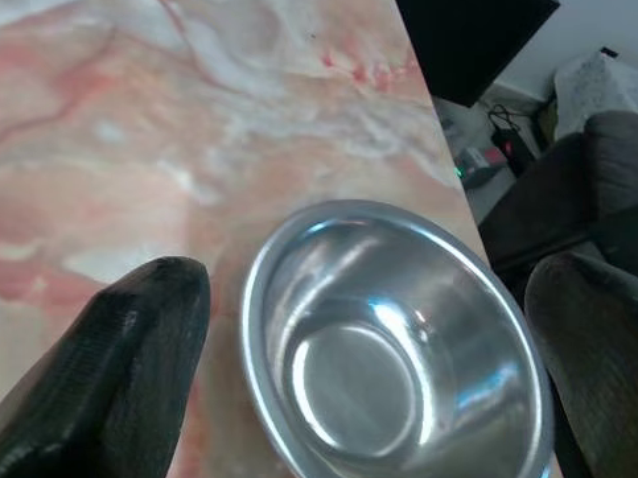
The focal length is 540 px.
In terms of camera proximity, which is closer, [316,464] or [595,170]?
[316,464]

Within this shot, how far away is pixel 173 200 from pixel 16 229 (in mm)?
62

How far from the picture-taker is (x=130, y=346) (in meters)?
0.067

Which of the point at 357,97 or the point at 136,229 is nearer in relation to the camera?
the point at 136,229

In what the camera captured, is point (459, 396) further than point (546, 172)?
No

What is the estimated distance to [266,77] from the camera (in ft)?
1.036

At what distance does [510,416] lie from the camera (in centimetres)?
20.0

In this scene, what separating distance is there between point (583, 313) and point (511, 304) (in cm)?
12.7

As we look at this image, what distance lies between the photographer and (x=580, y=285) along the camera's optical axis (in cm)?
8.6

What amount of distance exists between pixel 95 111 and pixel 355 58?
0.618 feet

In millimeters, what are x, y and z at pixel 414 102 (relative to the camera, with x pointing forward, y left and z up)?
(368, -65, 94)

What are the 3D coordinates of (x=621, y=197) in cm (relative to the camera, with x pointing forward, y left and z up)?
(93.1, -53.1, 7.3)

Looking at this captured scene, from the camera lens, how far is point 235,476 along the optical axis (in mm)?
179

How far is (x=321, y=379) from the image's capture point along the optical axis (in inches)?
8.27

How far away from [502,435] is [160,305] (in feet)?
0.537

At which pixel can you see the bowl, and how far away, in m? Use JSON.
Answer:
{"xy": [395, 375], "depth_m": 0.223}

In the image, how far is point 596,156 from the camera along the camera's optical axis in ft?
3.201

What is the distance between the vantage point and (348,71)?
356mm
